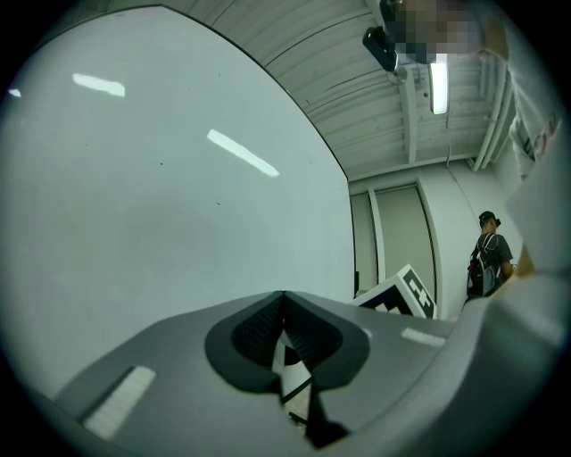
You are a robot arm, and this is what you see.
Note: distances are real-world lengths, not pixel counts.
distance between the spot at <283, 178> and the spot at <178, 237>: 0.21m.
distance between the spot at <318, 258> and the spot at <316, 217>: 0.10m.
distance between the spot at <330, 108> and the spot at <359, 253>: 1.78m.
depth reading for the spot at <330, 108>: 1.12m.
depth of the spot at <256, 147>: 0.21m.
